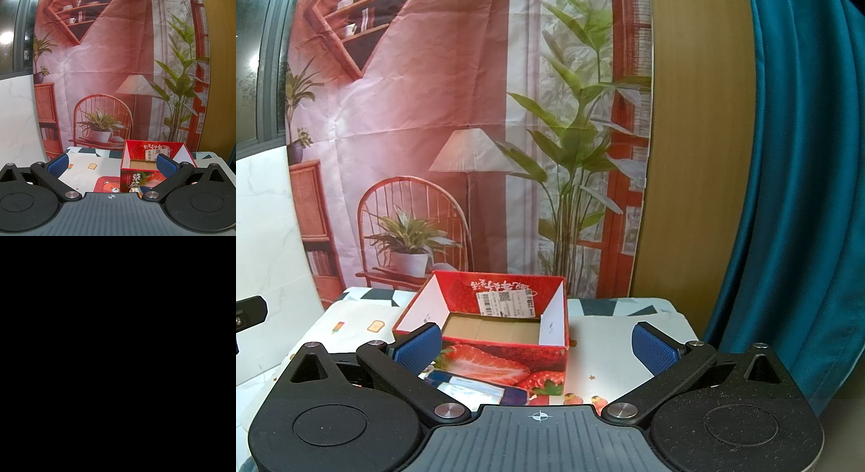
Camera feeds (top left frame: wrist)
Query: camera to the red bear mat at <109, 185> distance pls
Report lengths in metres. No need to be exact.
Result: 0.54 metres
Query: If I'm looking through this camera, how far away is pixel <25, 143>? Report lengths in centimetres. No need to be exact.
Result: 103 centimetres
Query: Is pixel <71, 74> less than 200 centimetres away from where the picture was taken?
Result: Yes
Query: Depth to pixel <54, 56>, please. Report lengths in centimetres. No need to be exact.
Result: 79 centimetres
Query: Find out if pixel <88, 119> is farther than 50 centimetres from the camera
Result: Yes
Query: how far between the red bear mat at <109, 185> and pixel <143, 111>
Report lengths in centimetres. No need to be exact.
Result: 49 centimetres
